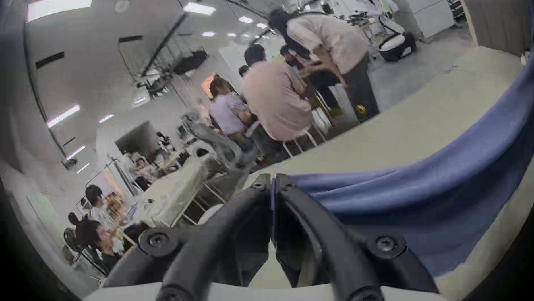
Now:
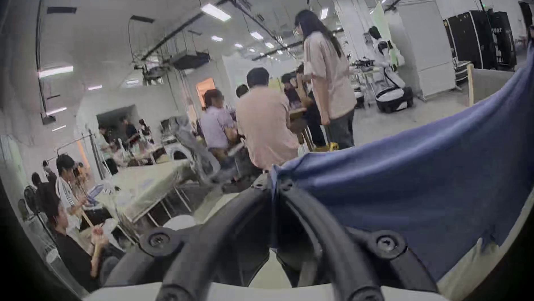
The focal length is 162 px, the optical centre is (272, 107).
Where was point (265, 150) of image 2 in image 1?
[279, 121]
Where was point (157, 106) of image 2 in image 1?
[169, 115]
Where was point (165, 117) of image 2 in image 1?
[181, 123]
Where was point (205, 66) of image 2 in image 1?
[204, 63]
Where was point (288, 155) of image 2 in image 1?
[303, 120]
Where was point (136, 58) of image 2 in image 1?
[136, 77]
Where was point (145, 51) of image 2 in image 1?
[143, 67]
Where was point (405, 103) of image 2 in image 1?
[409, 48]
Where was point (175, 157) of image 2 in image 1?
[198, 155]
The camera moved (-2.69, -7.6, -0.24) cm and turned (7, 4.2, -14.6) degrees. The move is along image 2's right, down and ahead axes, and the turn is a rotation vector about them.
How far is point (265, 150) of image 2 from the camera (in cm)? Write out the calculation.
Match in image 1: (279, 121)
Lens distortion: small
With the camera's turn undone = (279, 121) rotated by (-7, -4.2, 14.6) degrees = (261, 141)
Shift in y = 141 - 150 = -9 px, too small to triangulate
Depth by eye ≈ 121.4 cm
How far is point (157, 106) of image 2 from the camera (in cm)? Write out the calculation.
Match in image 1: (169, 115)
Lens distortion: too large to triangulate
Depth by eye ≈ 556.2 cm
